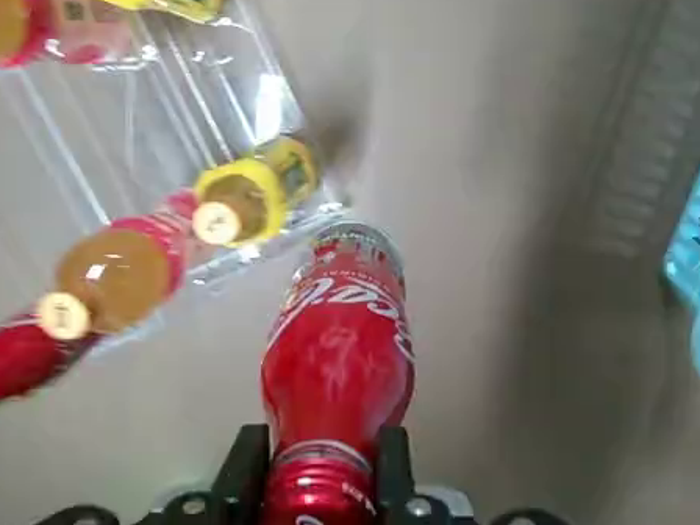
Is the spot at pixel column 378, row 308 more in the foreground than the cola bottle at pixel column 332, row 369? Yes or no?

no

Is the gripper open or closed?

The gripper is closed around an object.

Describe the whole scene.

A black gripper at the bottom of the view holds a red Coca-Cola bottle above a plain greyish surface. To the left is a clear plastic container with small bottles of amber-coloured drink in and around it, some with pink or yellow labels. Part of a light blue plastic object shows at the right edge.

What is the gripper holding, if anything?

The gripper is holding a red Coca-Cola bottle by its capped end.

